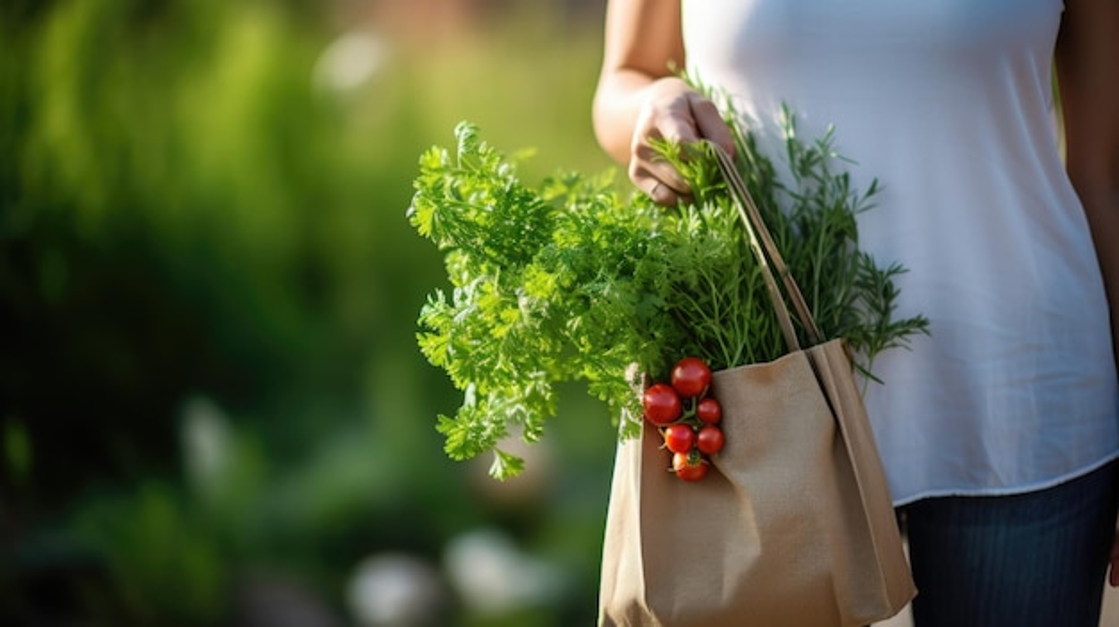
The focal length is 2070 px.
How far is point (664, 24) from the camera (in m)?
1.808
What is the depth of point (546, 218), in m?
1.621
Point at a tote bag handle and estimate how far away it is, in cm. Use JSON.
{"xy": [767, 256], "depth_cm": 163.5}
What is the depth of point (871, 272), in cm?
166.9
